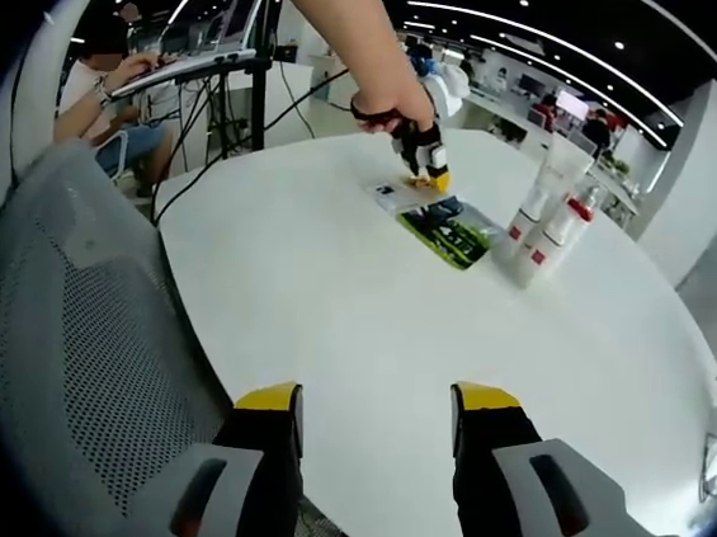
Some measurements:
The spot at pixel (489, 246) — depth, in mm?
About 347 mm.
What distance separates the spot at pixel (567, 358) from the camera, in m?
Depth: 0.237 m.
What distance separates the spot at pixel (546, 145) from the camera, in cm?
Depth: 162.3 cm.
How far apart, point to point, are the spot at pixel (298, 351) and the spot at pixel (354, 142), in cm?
Straight line: 46.1 cm.
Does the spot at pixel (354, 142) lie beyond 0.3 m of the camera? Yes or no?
Yes.
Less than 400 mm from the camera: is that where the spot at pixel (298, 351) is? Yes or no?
Yes.
